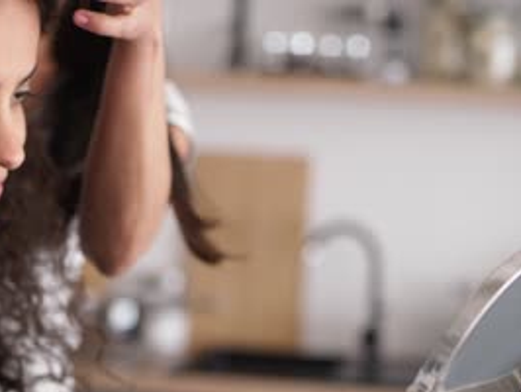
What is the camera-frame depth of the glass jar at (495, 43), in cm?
324.6
